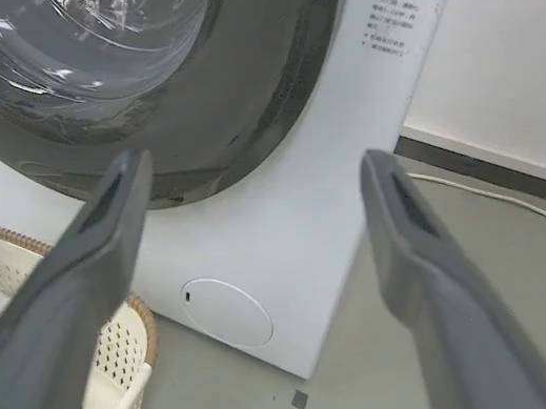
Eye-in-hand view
The vector from the white washing machine at pixel column 308, row 224 to point column 172, row 252 has a length of 7 inches.
Subtracting the depth of point column 251, row 148 from that of point column 486, row 56 gives 18 inches.
The extra depth of point column 172, row 252 over the white washing machine at pixel column 308, row 224 is 4 inches.
Looking through the camera, point column 74, row 252 is about 3 inches away.
In the real scene, point column 251, row 148 and point column 497, row 140 are separated by 27 inches, point to point.
